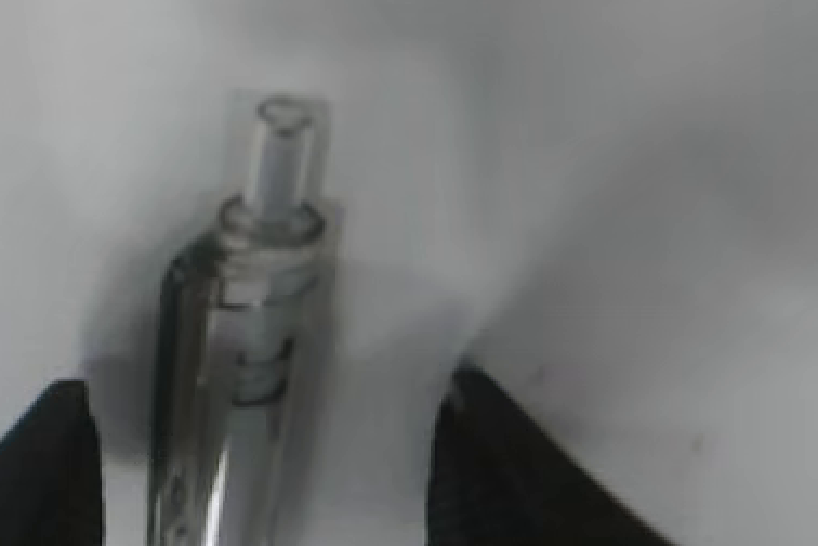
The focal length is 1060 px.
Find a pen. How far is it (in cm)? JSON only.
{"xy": [234, 291], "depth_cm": 10.4}
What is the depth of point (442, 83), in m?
0.100
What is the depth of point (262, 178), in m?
0.103
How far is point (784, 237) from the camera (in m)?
0.103
